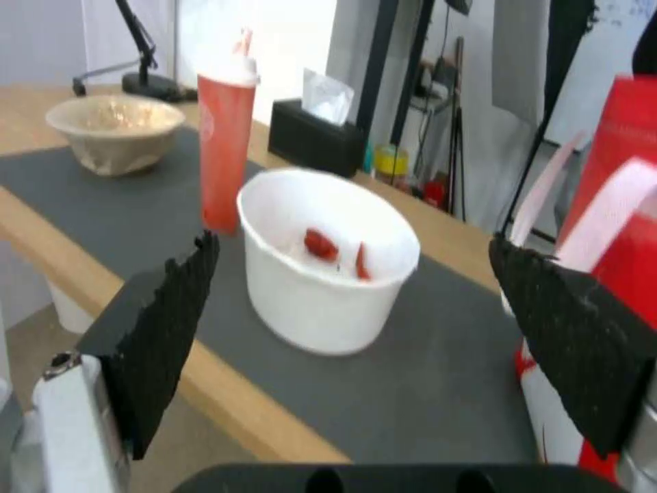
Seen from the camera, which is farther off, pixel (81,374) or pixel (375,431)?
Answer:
pixel (375,431)
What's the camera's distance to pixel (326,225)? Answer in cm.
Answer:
53.3 centimeters
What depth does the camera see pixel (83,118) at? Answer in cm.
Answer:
55.1 centimeters
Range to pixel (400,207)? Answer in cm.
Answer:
79.6 centimeters
